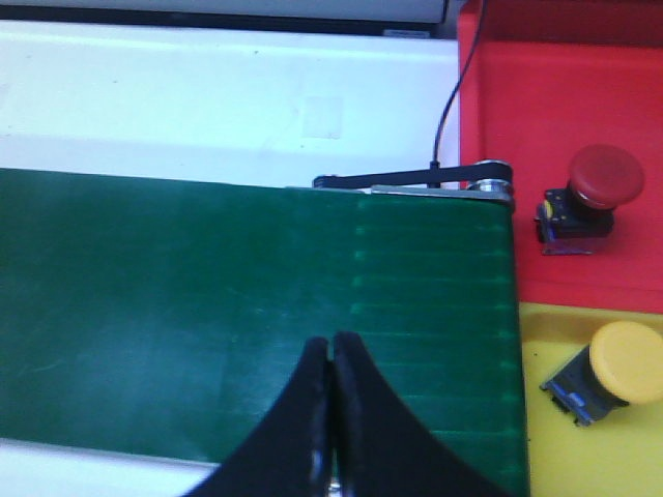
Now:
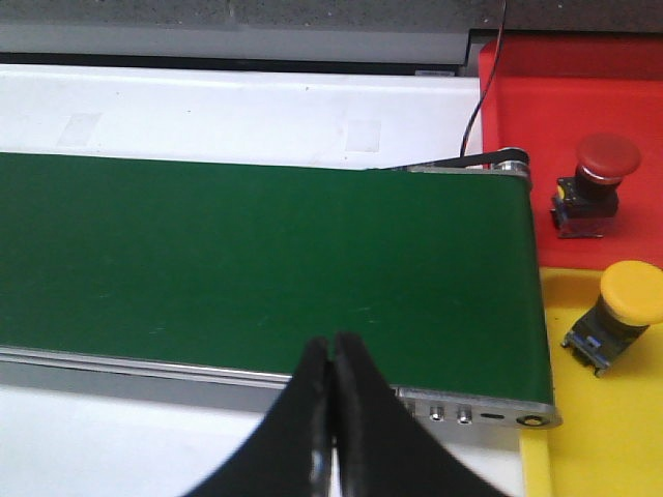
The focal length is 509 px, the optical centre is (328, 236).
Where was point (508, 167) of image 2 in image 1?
[487, 187]
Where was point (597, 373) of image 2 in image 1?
[577, 422]
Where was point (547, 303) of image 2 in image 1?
[525, 338]
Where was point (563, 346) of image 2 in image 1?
[541, 389]
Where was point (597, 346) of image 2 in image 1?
[580, 405]
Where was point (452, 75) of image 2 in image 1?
[427, 36]
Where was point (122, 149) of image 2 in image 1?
[36, 133]
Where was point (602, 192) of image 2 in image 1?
[595, 214]
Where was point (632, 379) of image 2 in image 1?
[614, 428]
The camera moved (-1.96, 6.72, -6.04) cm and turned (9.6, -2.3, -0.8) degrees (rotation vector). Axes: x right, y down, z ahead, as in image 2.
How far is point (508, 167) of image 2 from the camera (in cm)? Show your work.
Same point in image 1: (487, 187)
Lens distortion: small
Without the rotation = (487, 187) rotated by (-9.6, 2.3, 0.8) degrees = (510, 275)
Shift in y = 275 - 167 = 108 px
Pixels from centre = 275 - 236 = 39 px
Depth = (focal length * move down - pixels from centre * move ahead) / shift = (509 * 6.72 - 39 * (-6.04)) / 108 = (3420.48 - (-235.56)) / 108 = 3656.04 / 108 = 33.9 cm
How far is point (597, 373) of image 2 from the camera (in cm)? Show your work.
Same point in image 1: (577, 422)
Lens distortion: small
Without the rotation = (577, 422) rotated by (-9.6, 2.3, 0.8) degrees = (621, 536)
Shift in y = 536 - 373 = 163 px
Pixels from centre = 536 - 236 = 300 px
Depth = (focal length * move down - pixels from centre * move ahead) / shift = (509 * 6.72 - 300 * (-6.04)) / 163 = (3420.48 - (-1812)) / 163 = 5232.48 / 163 = 32.1 cm
